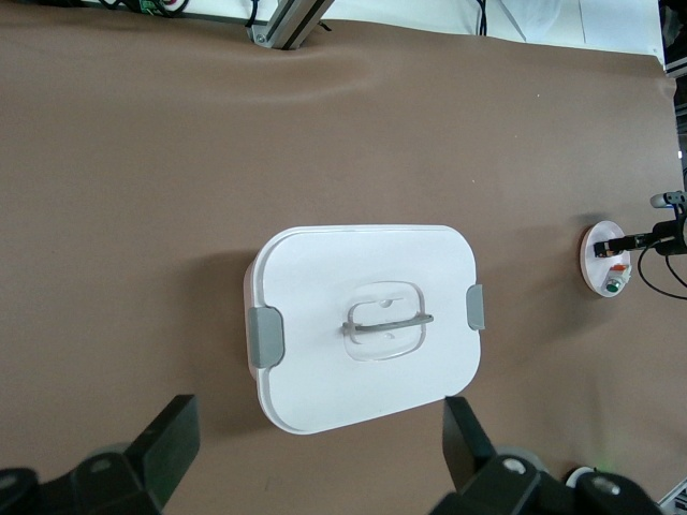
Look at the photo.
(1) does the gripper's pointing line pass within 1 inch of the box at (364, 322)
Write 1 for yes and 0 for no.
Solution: 0
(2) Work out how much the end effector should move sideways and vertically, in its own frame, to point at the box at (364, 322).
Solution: right by 1.2 inches, then down by 1.6 inches
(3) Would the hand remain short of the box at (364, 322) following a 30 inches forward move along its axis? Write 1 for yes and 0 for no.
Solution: 0
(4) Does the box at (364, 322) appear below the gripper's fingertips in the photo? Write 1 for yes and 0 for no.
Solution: 0
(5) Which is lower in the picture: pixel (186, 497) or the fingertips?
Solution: pixel (186, 497)
